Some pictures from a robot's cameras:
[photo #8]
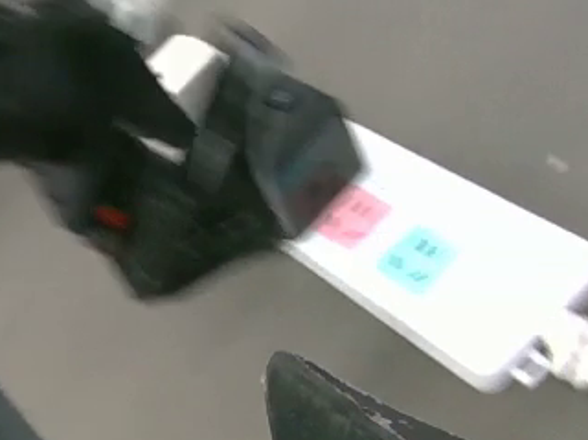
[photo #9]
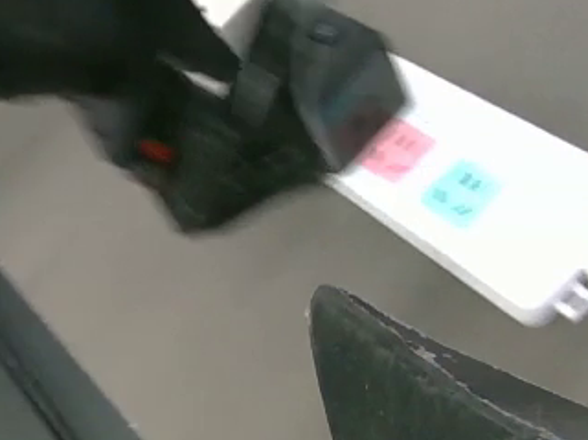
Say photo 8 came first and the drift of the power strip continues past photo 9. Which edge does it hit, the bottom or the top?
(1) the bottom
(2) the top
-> (2)
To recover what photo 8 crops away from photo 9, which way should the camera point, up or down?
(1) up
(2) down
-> (2)
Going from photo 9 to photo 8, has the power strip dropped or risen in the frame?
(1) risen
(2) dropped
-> (2)
